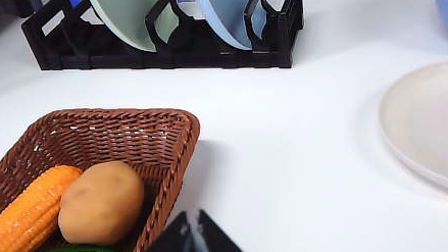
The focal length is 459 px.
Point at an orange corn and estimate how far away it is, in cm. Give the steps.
Pixel: (22, 221)
Endpoints: (4, 210), (39, 246)
Span in the image = sqrt((39 - 4)^2 + (246 - 210)^2) = 50 px
True span ≈ 4.4 cm
Depth = focal length * true span / span in the image = 459 * 4.4 / 50 = 40.4 cm
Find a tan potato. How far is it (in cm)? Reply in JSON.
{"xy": [101, 202], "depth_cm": 38.0}
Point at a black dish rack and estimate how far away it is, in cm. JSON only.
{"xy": [205, 52], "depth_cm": 63.9}
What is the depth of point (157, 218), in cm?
36.0
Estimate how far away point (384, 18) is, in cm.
65.1
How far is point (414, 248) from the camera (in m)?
0.369
